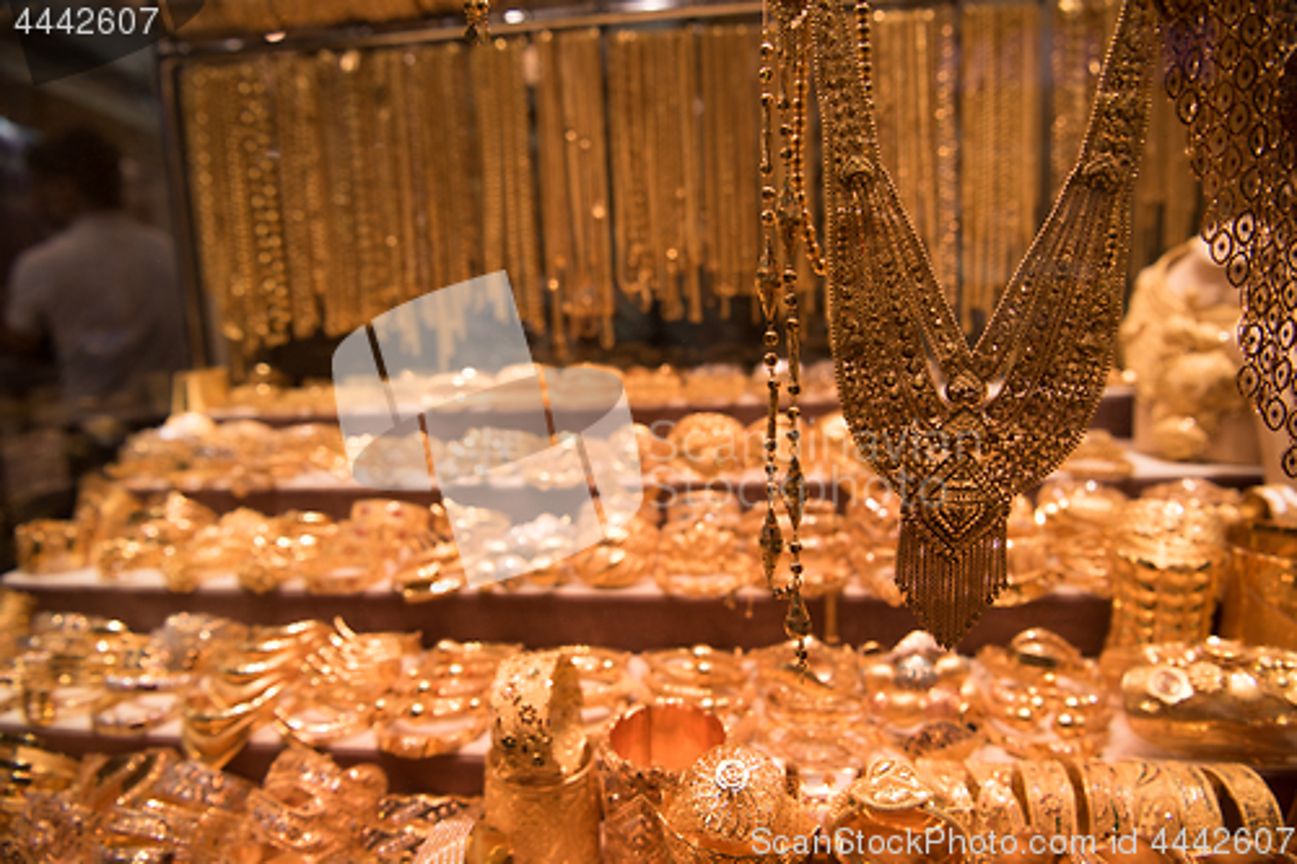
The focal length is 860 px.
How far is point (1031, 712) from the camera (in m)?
0.52
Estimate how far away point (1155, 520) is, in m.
0.56
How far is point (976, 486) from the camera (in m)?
0.43
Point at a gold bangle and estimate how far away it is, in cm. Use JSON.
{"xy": [732, 810], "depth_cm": 41.1}
